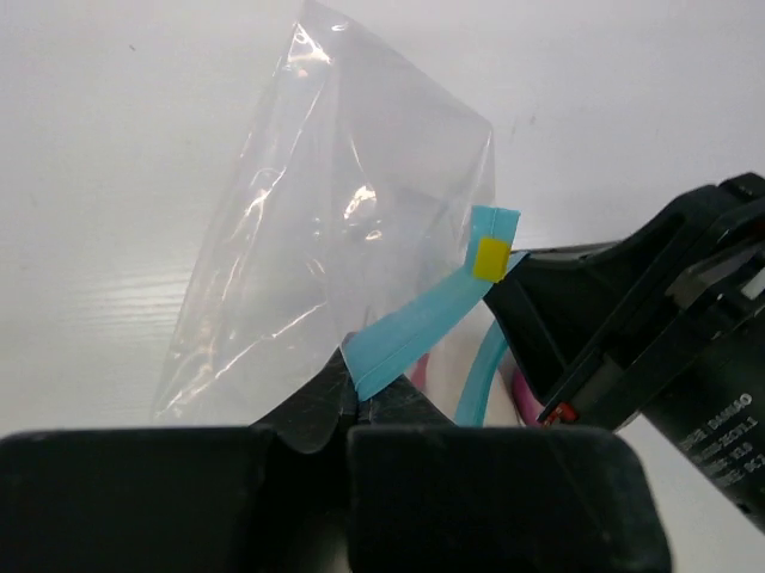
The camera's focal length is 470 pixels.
breadth of the yellow slider: 1.1 cm
the yellow slider depth (from camera): 16.0 cm
